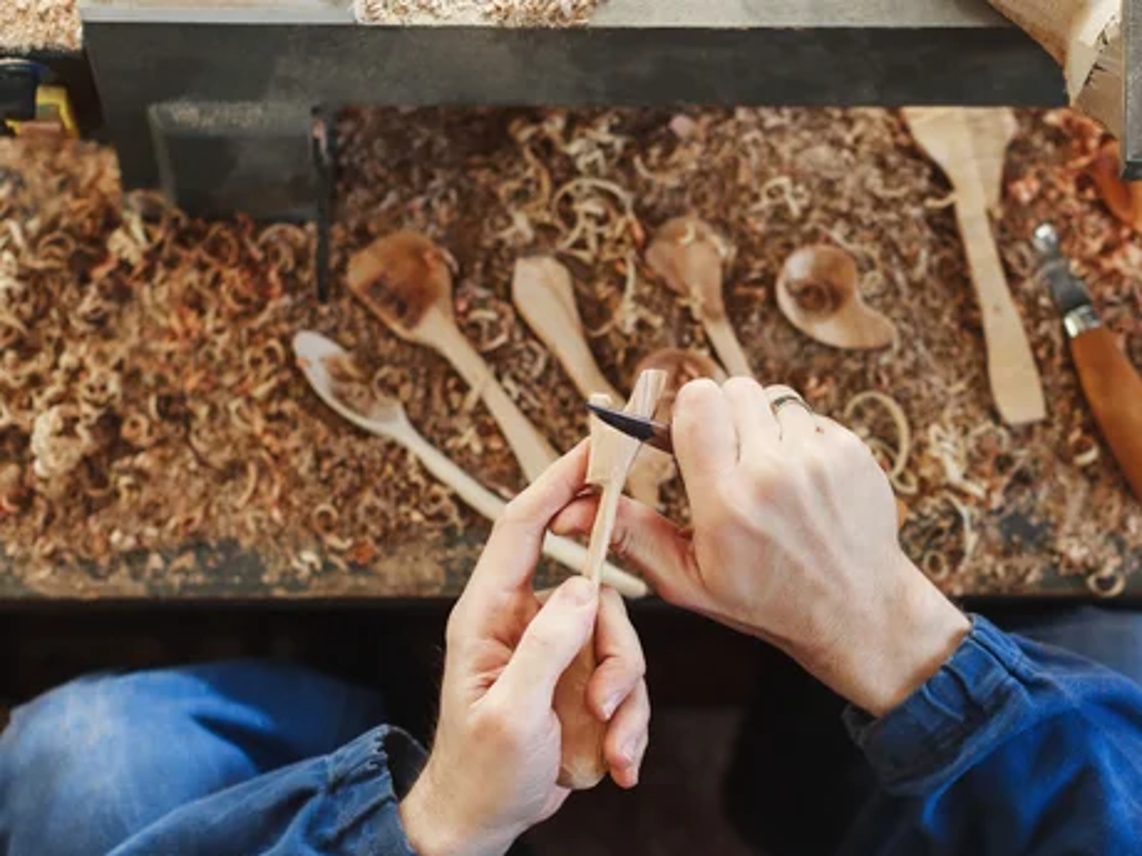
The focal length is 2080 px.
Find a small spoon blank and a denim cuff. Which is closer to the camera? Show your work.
Small spoon blank: pixel (430, 457), depth ~ 109.2 cm
Denim cuff: pixel (386, 834), depth ~ 87.6 cm
Comparison: 87.6 < 109.2
Closer: denim cuff
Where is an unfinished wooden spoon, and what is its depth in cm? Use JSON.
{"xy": [584, 668], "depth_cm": 86.9}
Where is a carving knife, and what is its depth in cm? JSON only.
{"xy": [1110, 385], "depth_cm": 110.5}
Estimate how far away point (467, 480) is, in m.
1.091
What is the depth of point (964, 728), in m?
0.915
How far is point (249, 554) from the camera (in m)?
1.094
